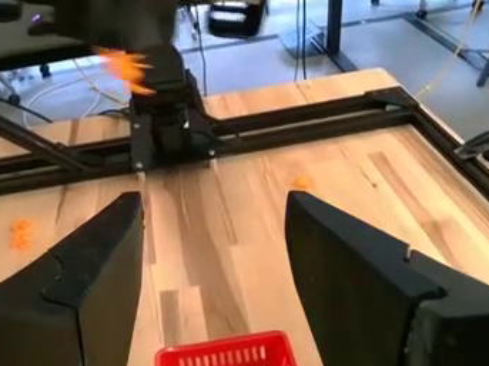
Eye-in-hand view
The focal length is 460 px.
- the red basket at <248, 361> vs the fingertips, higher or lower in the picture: lower
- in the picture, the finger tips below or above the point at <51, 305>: above
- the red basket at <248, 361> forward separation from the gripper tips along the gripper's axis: 21 centimeters
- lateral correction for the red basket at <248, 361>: right
